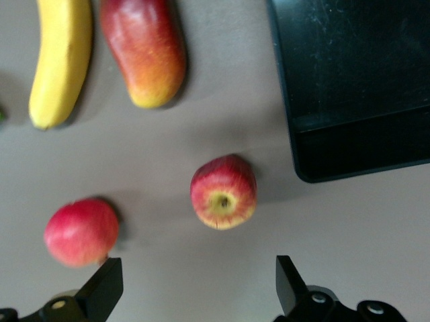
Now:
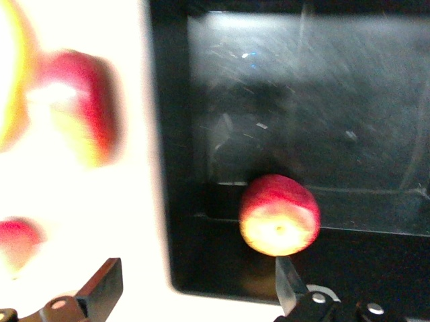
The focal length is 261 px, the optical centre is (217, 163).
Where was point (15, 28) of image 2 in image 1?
out of view
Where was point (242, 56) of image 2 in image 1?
out of view
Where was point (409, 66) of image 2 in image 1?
out of view
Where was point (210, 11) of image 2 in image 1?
out of view
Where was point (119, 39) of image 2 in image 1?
out of view
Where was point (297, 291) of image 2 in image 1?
on the gripper
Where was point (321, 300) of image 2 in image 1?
on the gripper
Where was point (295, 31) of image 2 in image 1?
out of view
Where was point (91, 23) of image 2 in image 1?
out of view
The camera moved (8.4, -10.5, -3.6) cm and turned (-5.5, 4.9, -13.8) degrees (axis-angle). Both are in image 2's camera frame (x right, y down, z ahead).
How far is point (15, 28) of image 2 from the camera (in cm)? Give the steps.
Same point in image 1: out of view, so can't triangulate
Estimated depth ≈ 23.7 cm
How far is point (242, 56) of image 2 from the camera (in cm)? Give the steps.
Same point in image 1: out of view, so can't triangulate
Estimated depth ≈ 23.0 cm
